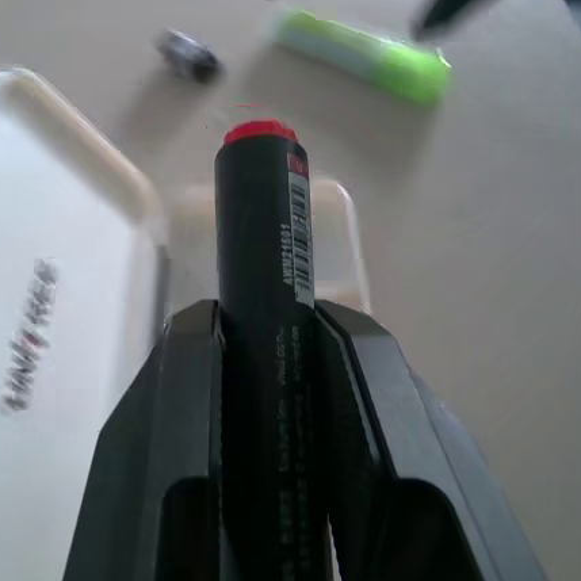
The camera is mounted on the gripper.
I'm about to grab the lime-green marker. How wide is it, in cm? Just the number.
3
